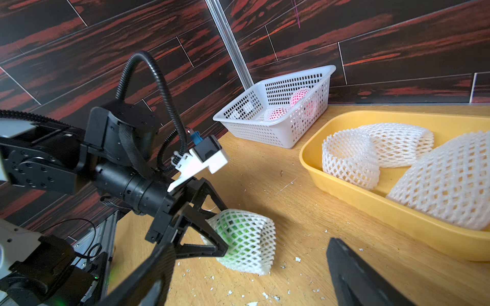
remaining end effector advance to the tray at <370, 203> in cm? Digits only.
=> 10.3
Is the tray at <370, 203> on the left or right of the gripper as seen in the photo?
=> right
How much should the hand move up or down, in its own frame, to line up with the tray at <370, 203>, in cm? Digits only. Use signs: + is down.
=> 6.2
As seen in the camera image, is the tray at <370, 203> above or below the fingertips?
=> above
